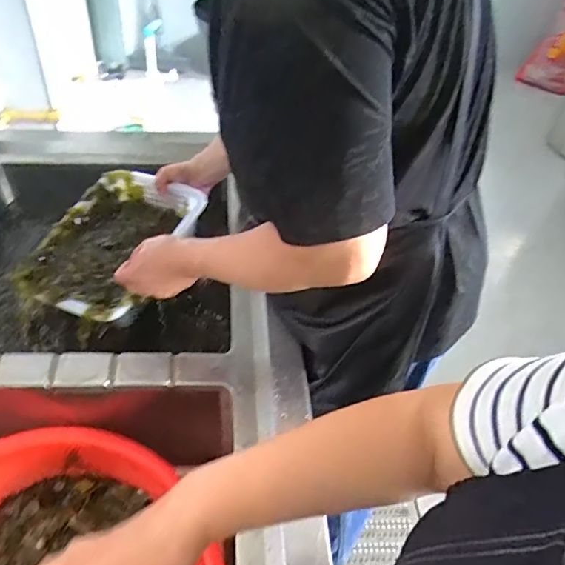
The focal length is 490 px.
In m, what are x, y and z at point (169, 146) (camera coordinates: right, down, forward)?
(-0.250, -0.300, 1.061)

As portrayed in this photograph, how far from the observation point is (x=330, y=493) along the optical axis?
364 millimetres

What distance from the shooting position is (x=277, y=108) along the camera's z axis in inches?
16.16

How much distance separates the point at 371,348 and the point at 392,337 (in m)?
0.03

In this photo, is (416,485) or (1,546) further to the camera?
(1,546)

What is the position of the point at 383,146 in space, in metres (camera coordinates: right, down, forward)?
(0.086, -0.116, 0.430)

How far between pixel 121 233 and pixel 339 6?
572 mm

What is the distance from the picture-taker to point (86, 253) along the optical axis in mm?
802

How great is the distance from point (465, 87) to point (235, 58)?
241 millimetres

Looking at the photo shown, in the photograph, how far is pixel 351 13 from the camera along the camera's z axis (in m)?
0.37

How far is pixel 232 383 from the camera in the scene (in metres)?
0.68

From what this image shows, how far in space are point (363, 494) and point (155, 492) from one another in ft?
1.50

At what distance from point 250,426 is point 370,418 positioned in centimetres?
28.8

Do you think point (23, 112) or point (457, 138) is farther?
point (23, 112)

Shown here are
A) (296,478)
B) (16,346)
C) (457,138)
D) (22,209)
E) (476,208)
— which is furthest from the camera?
(22,209)

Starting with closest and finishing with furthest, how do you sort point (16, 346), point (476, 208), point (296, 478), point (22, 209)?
point (296, 478) < point (476, 208) < point (16, 346) < point (22, 209)

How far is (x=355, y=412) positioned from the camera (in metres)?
0.38

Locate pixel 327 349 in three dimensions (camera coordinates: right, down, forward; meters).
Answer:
(0.059, 0.091, 0.668)

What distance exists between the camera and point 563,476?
229 millimetres

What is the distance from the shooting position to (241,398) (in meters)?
0.66

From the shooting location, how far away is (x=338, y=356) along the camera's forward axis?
0.68 meters

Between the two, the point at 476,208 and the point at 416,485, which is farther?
the point at 476,208

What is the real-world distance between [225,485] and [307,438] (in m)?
0.07
